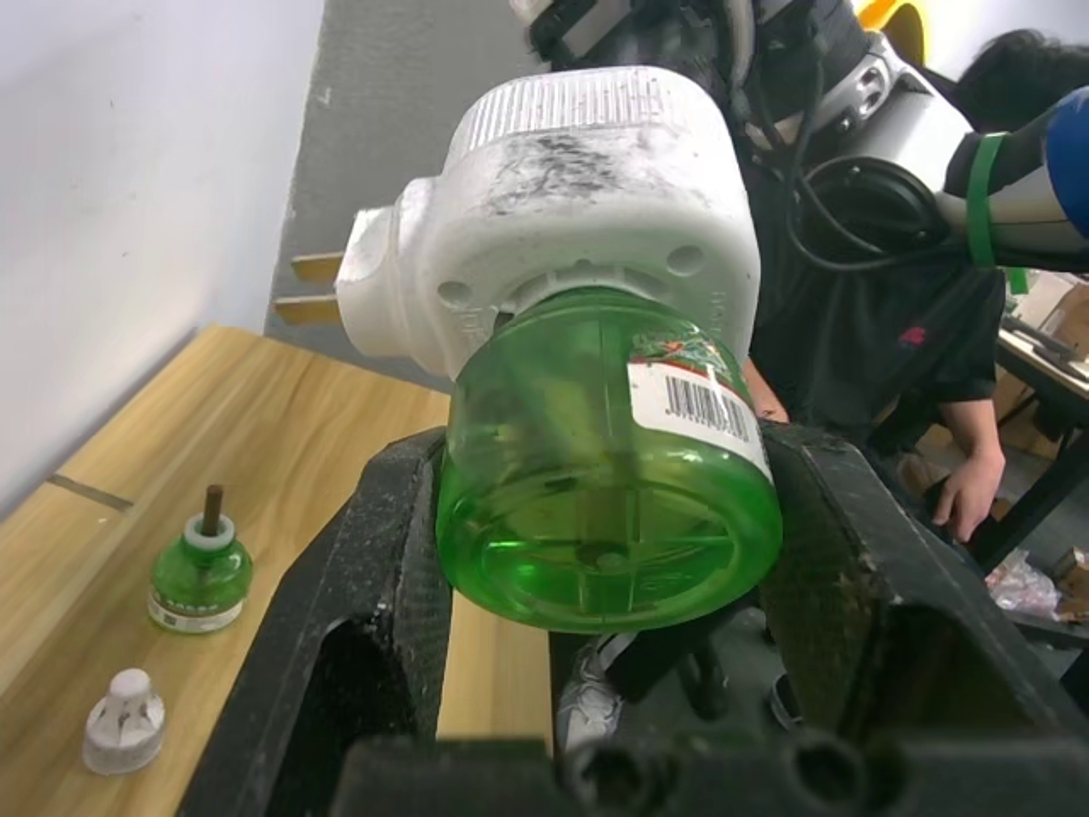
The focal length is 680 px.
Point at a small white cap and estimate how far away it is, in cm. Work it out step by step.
Pixel: (125, 720)
Edges: (116, 774), (134, 668)
Size in pixels = √((134 − 116)² + (774 − 668)²) = 108 px
True size ≈ 4.1 cm
Depth = focal length × true size ÷ size in pixels = 680 × 4.1 ÷ 108 = 25.8 cm
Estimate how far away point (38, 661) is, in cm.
27.2
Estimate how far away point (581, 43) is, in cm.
20.2
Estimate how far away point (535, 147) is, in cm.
10.1
